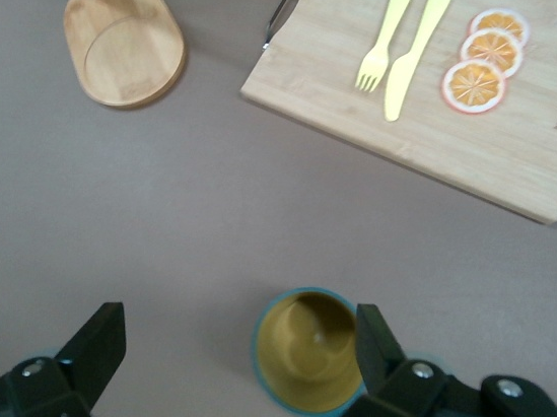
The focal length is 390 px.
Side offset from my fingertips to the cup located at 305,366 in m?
right by 0.043
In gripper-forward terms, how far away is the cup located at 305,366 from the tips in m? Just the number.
0.139
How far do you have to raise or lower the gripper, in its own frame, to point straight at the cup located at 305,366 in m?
down by 0.100
